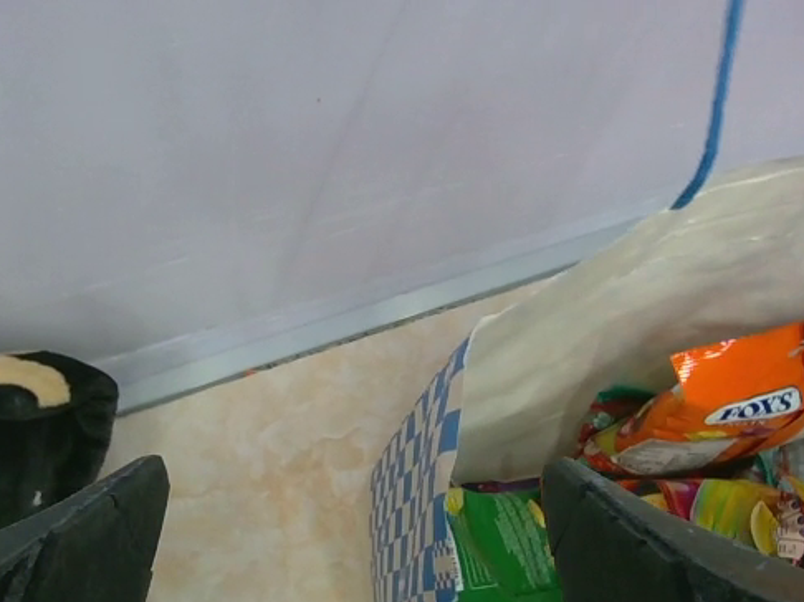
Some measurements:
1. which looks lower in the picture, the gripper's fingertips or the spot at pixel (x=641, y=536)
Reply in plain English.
The spot at pixel (x=641, y=536) is lower in the picture.
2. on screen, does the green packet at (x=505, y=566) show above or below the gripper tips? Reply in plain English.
The green packet at (x=505, y=566) appears below the gripper tips in the frame.
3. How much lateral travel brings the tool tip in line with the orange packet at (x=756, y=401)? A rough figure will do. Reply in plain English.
To be in line with the orange packet at (x=756, y=401), the fingertips should slide 17cm to the right.
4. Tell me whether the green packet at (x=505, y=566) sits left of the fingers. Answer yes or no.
no
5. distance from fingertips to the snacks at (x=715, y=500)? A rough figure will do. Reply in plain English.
Measured at the fingertips, my distance to the snacks at (x=715, y=500) is 24cm.
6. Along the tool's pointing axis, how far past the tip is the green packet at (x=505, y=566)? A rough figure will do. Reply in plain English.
The forward offset of the green packet at (x=505, y=566) from the gripper's fingertips along the tool axis is 5cm.
